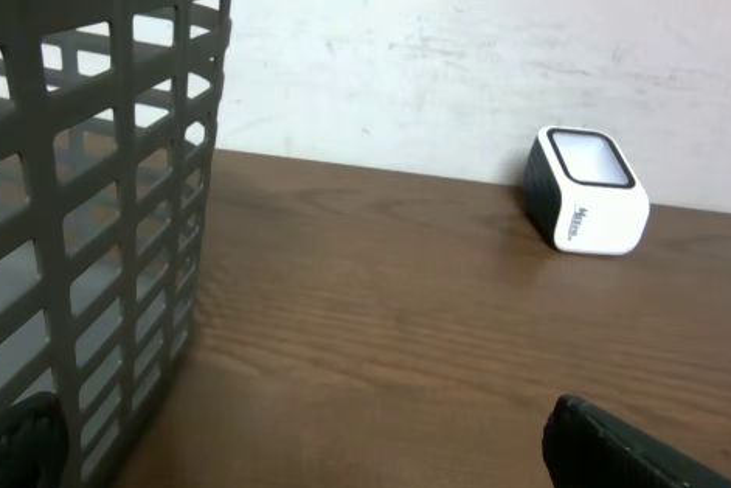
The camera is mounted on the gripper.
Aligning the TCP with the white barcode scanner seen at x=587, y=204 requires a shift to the right.
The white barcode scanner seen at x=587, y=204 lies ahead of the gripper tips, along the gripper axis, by 0.35 metres.
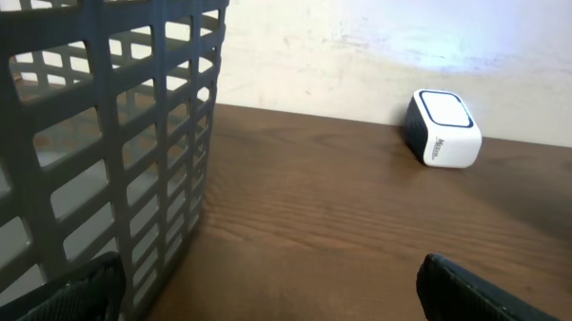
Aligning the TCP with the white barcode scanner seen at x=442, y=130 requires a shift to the right.
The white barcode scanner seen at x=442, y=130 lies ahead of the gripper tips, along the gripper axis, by 0.36 metres.
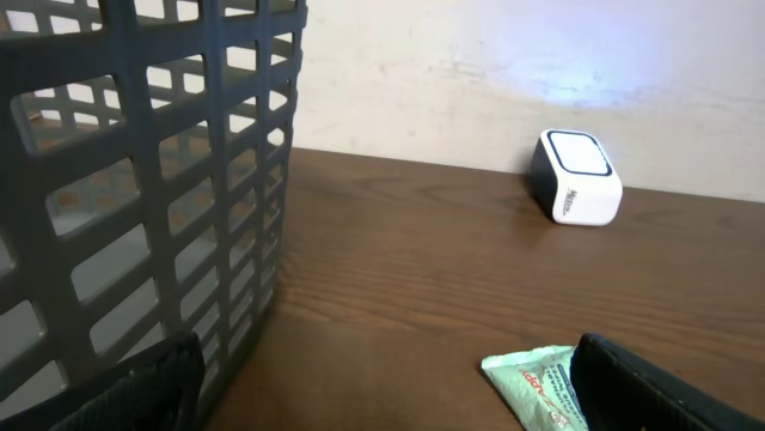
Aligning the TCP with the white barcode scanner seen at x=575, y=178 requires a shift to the right.
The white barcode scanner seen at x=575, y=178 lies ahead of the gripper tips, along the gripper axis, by 0.37 metres.
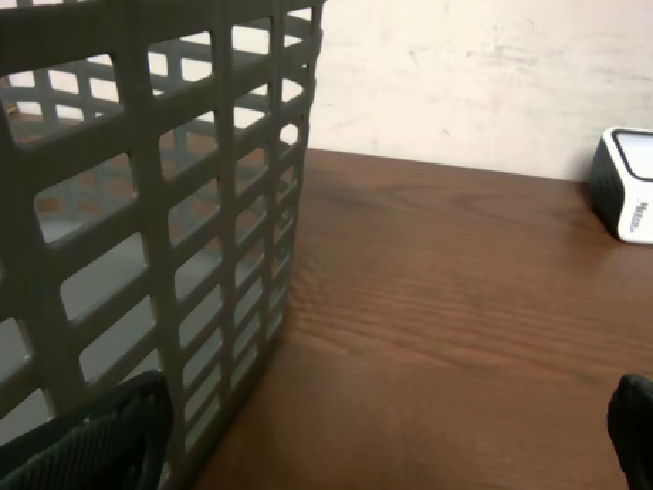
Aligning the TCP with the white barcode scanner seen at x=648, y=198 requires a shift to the right.
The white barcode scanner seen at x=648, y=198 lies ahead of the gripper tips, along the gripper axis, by 0.35 metres.
